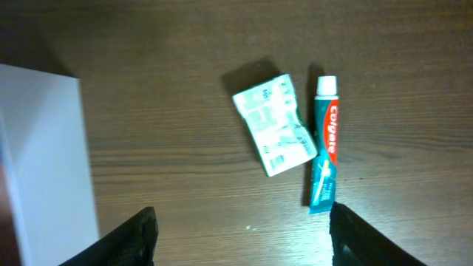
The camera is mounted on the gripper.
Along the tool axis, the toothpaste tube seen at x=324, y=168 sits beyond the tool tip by 13.4cm.
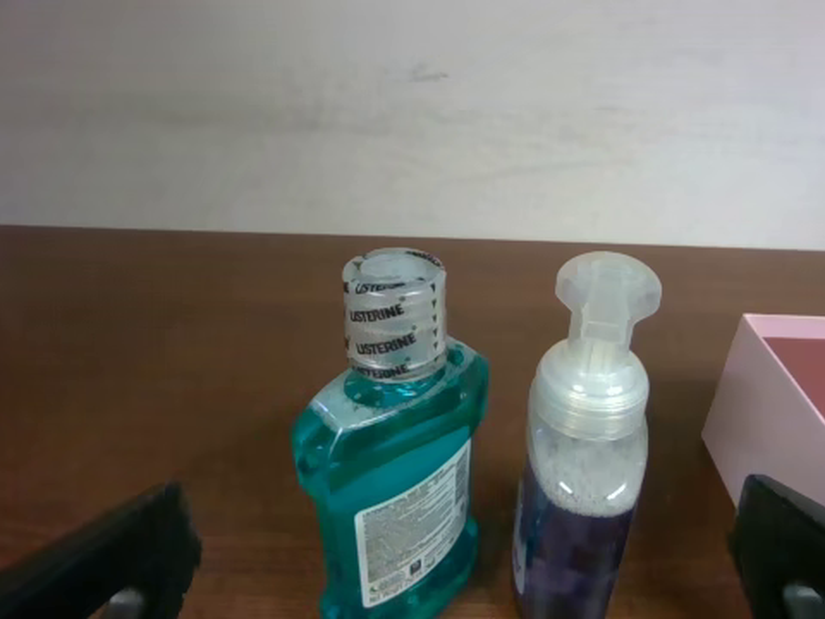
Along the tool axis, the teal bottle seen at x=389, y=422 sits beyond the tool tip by 7.0cm.
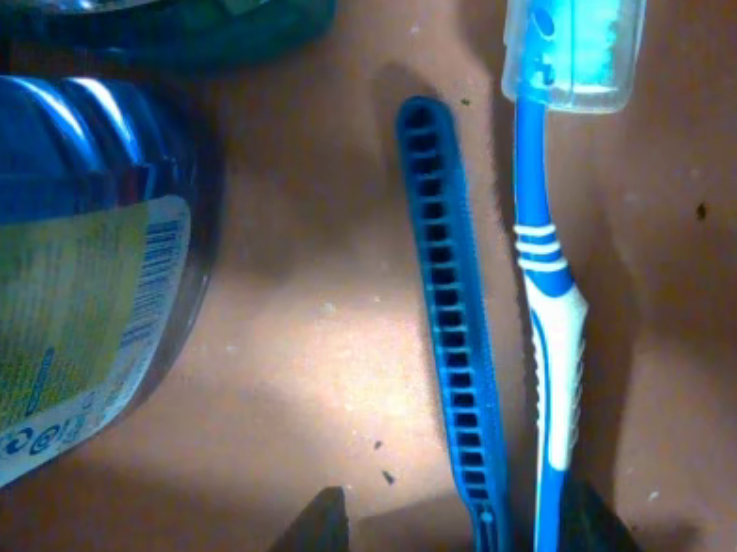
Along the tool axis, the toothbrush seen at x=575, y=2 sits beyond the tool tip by 4.4cm.
